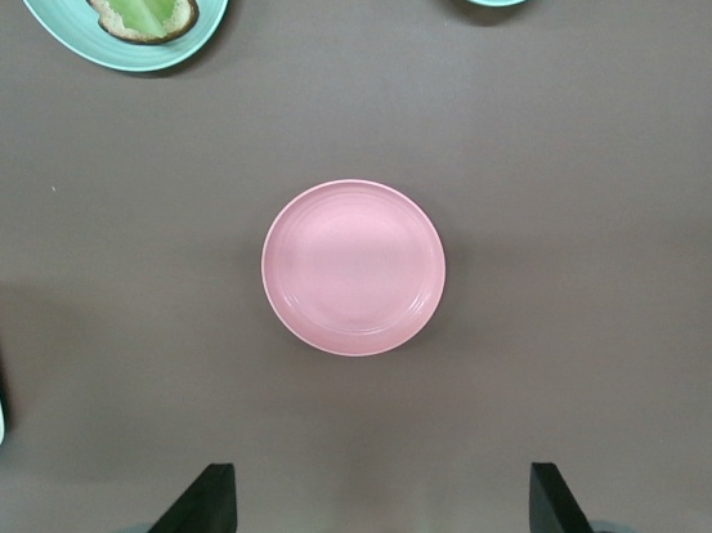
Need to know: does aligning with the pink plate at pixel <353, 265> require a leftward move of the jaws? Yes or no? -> Yes.
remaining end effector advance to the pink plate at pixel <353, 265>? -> 407 millimetres.
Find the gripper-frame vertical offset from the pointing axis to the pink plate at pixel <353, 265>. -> Up 48 millimetres.
